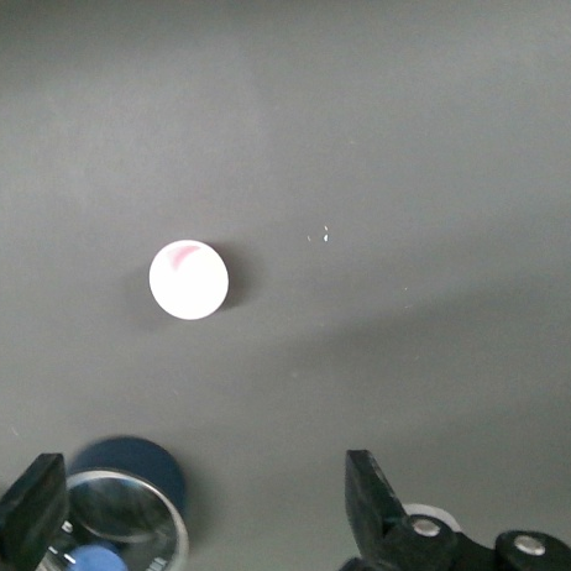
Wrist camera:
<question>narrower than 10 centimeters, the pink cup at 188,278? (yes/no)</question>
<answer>yes</answer>
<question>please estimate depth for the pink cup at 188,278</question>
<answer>490 millimeters</answer>
